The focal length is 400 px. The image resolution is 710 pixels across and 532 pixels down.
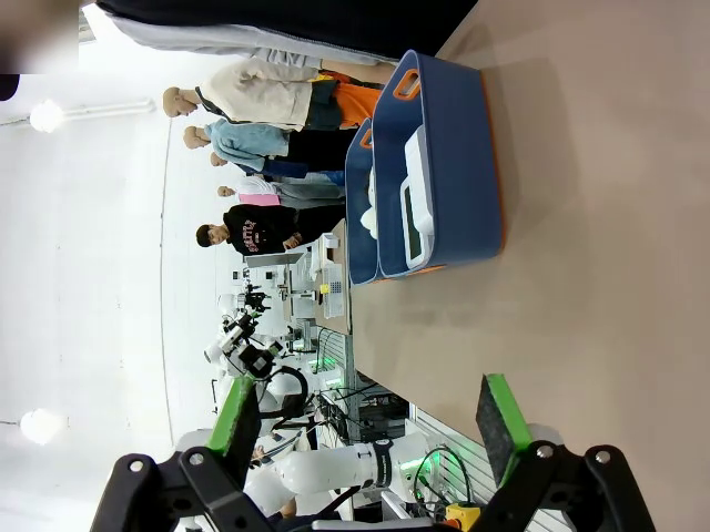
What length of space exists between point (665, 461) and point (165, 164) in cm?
486.0

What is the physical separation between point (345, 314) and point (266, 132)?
1246 millimetres

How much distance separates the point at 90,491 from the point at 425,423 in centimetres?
504.9

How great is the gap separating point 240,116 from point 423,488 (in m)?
1.765

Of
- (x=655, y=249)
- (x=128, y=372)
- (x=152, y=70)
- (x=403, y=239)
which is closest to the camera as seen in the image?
(x=655, y=249)

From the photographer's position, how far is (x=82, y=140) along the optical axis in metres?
3.735

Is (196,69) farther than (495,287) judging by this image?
Yes

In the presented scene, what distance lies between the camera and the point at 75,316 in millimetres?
3785

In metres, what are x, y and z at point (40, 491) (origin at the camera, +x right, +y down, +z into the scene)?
(-4.043, 2.796, 3.412)

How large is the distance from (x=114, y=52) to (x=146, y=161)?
138.8cm

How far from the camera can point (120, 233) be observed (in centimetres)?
399.6

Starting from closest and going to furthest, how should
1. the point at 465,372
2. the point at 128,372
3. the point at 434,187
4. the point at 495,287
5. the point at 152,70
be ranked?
the point at 434,187 → the point at 495,287 → the point at 465,372 → the point at 152,70 → the point at 128,372

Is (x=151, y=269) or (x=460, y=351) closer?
(x=460, y=351)

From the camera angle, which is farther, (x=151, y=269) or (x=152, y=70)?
(x=151, y=269)

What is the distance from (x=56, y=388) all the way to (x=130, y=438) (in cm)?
109.6

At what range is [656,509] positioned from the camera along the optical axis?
0.207m

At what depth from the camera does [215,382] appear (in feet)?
14.208

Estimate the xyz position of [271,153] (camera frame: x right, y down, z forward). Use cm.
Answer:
(-54.6, -77.3, 247.3)

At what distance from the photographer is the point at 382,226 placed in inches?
23.55

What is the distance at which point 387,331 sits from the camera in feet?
2.867

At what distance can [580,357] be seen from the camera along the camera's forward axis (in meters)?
0.320

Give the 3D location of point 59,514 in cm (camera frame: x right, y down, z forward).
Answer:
(-385.9, 314.2, 347.6)

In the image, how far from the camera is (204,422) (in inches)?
173.57
